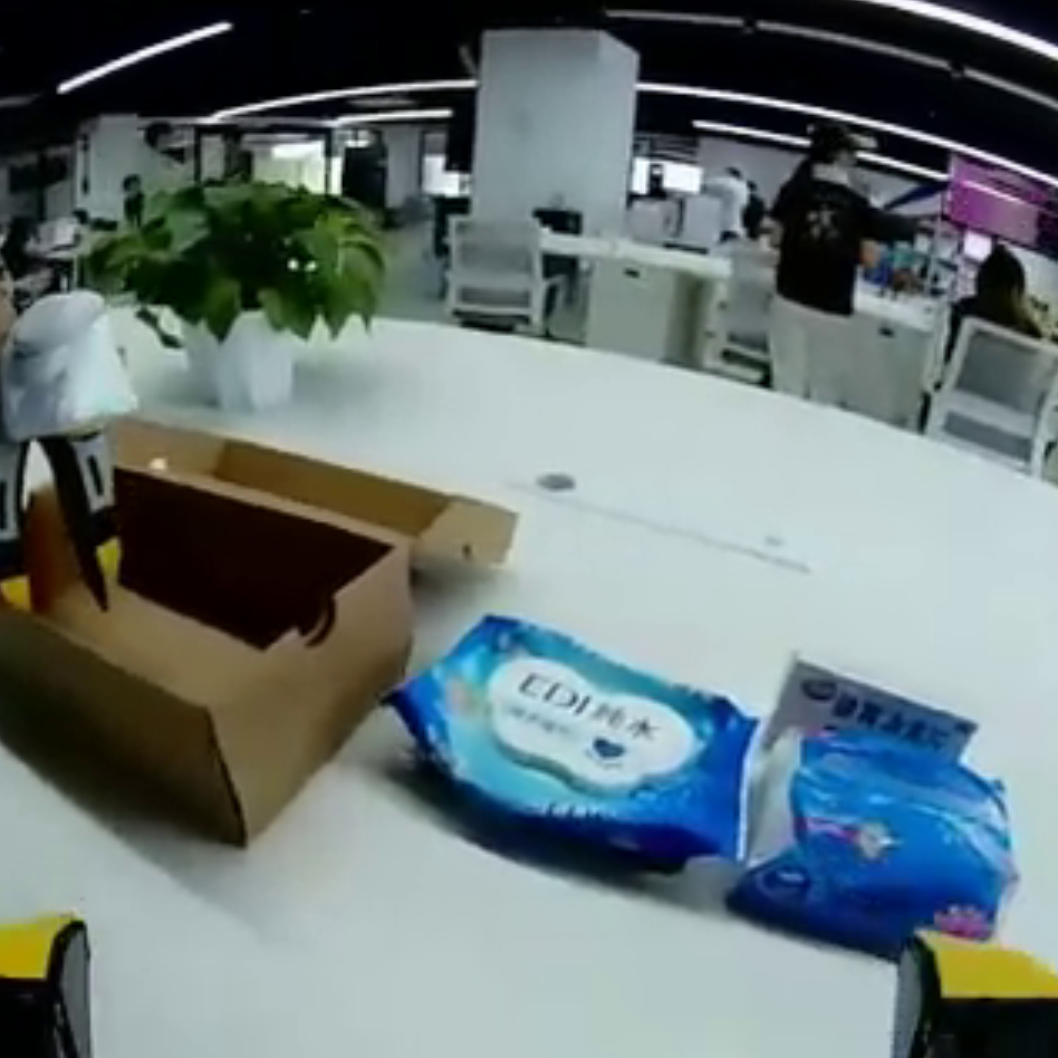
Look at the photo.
If the blue wet-wipe pack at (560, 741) tows the potted plant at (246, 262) behind it, which way is the pair heading in the image, left or right?
Answer: right
Sweeping across the image from its left edge, which of the blue wet-wipe pack or the potted plant would the gripper draw level with first?
Answer: the potted plant
If the blue wet-wipe pack and the potted plant were lined up directly in front of the lens without changing how far each is from it, which would stay fully visible, the blue wet-wipe pack or the potted plant?
Answer: the blue wet-wipe pack
If the picture were mirrored top-to-bottom, would the blue wet-wipe pack then sit nearer the bottom edge than the potted plant?
Answer: no
